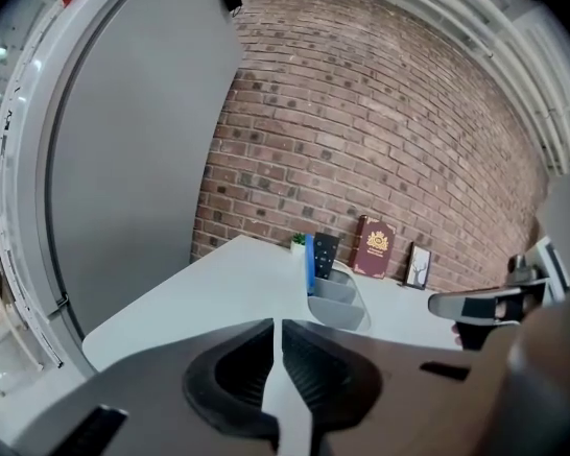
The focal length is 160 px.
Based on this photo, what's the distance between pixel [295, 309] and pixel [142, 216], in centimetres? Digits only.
42.4

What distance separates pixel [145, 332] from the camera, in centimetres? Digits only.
12.9

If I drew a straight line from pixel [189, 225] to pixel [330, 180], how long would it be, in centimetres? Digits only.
58.6

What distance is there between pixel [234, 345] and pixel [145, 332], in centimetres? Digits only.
17.7

